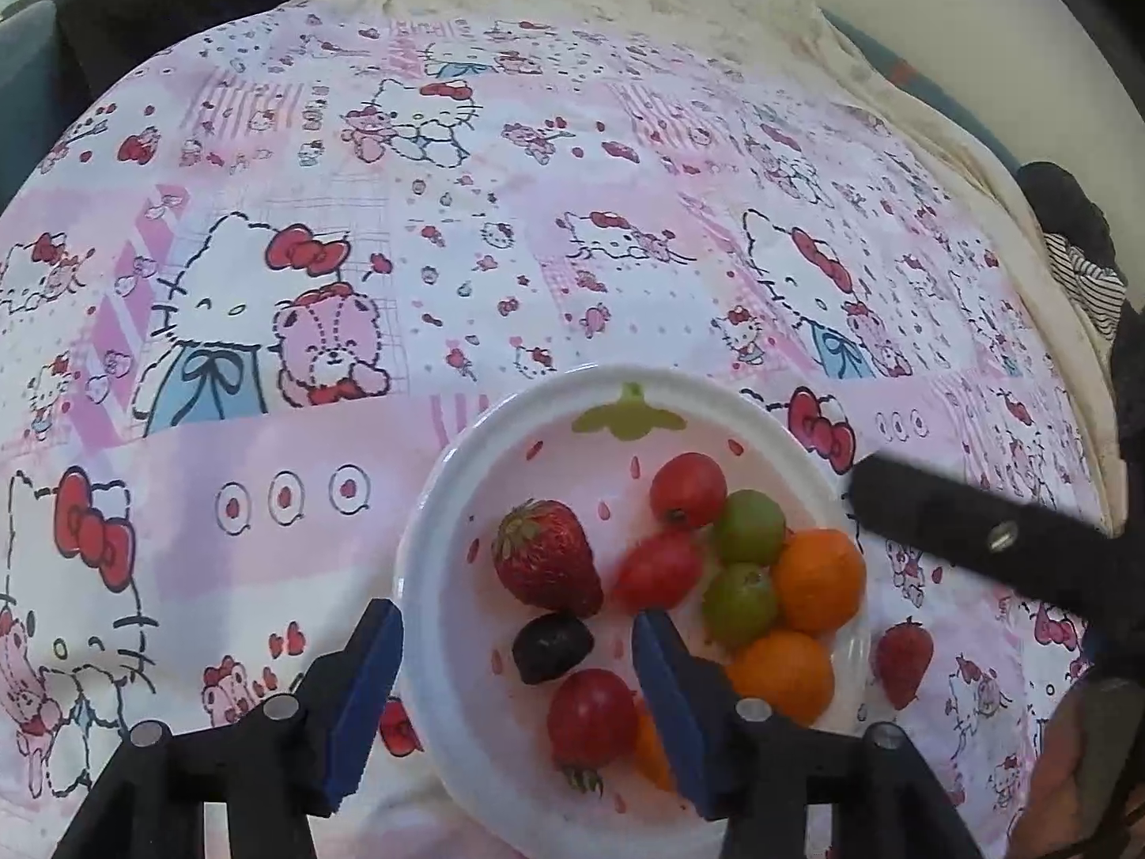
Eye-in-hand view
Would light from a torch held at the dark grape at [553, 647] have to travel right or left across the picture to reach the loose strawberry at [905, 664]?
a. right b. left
a
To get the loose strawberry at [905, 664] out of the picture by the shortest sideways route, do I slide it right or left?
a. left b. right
b
